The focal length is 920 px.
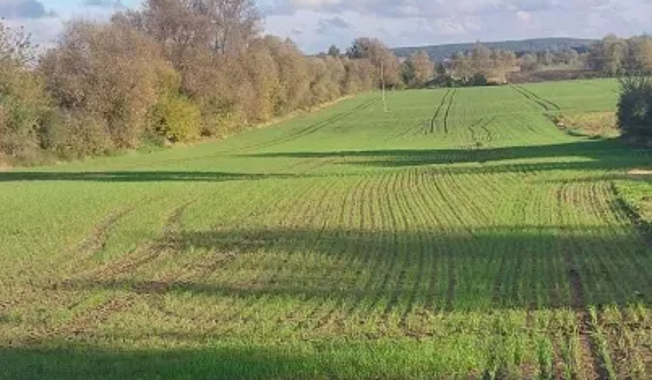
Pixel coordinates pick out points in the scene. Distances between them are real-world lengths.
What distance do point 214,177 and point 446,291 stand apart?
26.8 meters

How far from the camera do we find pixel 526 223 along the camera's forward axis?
20218 mm

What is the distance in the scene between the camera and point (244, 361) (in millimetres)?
10035

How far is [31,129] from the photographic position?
55484mm

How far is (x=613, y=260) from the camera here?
50.7 feet

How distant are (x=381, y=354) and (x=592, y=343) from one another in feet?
7.80

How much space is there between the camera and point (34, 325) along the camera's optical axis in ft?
42.3

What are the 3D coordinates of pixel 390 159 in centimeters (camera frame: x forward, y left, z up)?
(4597, -318, 148)

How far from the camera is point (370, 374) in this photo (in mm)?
9319

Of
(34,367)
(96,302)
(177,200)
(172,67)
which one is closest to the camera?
(34,367)

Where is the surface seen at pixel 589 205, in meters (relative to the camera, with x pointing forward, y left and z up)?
(23.18, -6.61, -0.39)

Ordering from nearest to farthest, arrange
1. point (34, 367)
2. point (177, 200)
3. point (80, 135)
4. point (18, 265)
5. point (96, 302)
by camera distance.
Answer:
point (34, 367) < point (96, 302) < point (18, 265) < point (177, 200) < point (80, 135)

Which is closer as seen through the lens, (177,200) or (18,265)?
(18,265)

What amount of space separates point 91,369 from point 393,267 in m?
6.99

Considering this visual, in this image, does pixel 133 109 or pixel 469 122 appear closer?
pixel 133 109

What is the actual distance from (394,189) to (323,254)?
42.0ft

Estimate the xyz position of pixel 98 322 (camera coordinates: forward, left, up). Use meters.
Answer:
(12.92, 3.22, -1.87)

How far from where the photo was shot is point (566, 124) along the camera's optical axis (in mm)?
69548

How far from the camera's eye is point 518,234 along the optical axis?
18701 millimetres

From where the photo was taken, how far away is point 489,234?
18.9 m

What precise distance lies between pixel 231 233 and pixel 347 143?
1697 inches

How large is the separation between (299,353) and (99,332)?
3.34 metres
